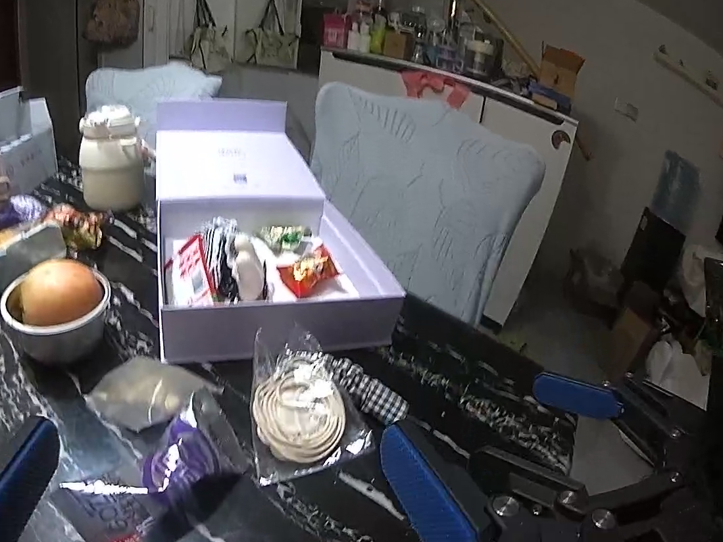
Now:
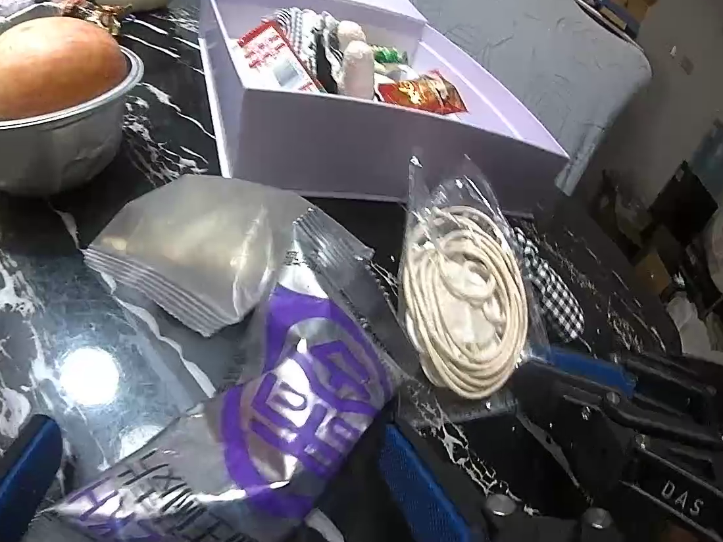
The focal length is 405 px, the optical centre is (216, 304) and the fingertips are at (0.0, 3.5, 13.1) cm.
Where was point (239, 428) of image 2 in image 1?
[150, 469]
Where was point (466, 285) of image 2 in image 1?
[296, 402]
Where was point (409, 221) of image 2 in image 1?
[258, 373]
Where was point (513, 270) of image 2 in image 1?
[332, 389]
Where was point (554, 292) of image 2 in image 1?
[374, 396]
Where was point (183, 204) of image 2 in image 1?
[135, 375]
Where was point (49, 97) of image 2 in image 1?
[61, 315]
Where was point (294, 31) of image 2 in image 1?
[209, 243]
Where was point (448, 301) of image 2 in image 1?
[282, 412]
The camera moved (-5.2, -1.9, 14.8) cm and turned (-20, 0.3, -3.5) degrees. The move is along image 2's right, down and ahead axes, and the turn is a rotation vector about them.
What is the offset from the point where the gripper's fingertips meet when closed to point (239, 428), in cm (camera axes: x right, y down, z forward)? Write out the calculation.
Match in image 1: (150, 469)
Lens distortion: too large to triangulate
Depth by eye: about 9.3 cm
Right of the camera = (x - centre x) * depth / focal length = (239 - 216) * 9.3 / 405 = 0.5 cm
Down from the camera = (y - centre y) * depth / focal length = (428 - 304) * 9.3 / 405 = 2.8 cm
Offset = (right, down, depth) - fingertips = (0.5, 2.8, 9.3) - (0.0, 3.5, 13.1) = (0.5, -0.7, -3.8) cm
Between the fingers? maybe
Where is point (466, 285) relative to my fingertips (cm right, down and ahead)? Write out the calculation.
Match in image 1: (296, 402)
Lens distortion: too large to triangulate
Depth by eye: about 14.7 cm
Right of the camera: about 10.5 cm
Down from the camera: about -0.8 cm
Offset = (right, down, depth) - fingertips = (10.5, -0.8, 14.7) - (0.0, 3.5, 13.1) = (10.5, -4.3, 1.6) cm
Between the fingers? no
